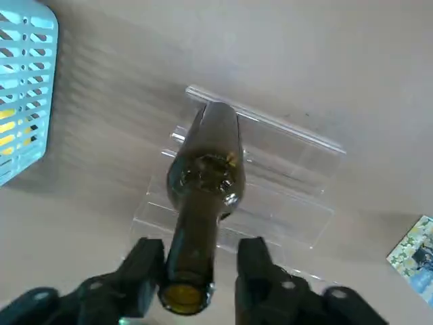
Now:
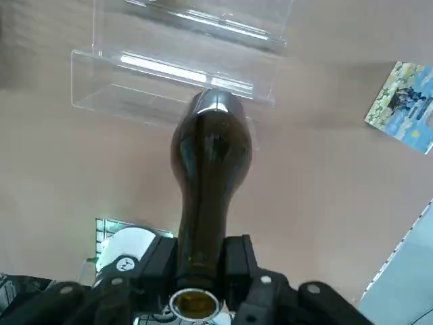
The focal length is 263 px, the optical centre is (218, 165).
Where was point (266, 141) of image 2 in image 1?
[291, 266]
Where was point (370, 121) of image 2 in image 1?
[393, 263]
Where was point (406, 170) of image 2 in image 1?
[420, 303]
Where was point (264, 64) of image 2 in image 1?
[301, 204]
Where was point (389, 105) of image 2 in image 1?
[414, 257]
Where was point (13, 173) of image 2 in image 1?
[27, 266]
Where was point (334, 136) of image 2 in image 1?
[356, 268]
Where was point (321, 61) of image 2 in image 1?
[354, 207]
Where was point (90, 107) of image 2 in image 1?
[123, 219]
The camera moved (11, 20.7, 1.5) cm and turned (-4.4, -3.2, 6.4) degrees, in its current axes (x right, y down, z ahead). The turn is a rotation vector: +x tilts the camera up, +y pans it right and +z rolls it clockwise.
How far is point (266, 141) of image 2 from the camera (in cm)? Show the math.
Same point in image 1: (291, 266)
Lens distortion: small
Corrected for the turn = (291, 266) rotated by (4.4, 3.2, -6.4) degrees = (315, 236)
Shift in y = 236 − 141 = 95 px
Pixels from centre = 236 − 165 = 71 px
Depth = (focal length × move down − pixels from centre × move ahead) ÷ shift = (263 × 20.7 − 71 × 1.5) ÷ 95 = (5444.1 − 106.5) ÷ 95 = 5337.6 ÷ 95 = 56.2 cm
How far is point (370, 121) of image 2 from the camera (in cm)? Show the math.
Same point in image 1: (393, 263)
Lens distortion: small
Corrected for the turn = (393, 263) rotated by (4.4, 3.2, -6.4) degrees = (420, 223)
Shift in y = 223 − 121 = 102 px
Pixels from centre = 223 − 165 = 58 px
Depth = (focal length × move down − pixels from centre × move ahead) ÷ shift = (263 × 20.7 − 58 × 1.5) ÷ 102 = (5444.1 − 87) ÷ 102 = 5357.1 ÷ 102 = 52.5 cm
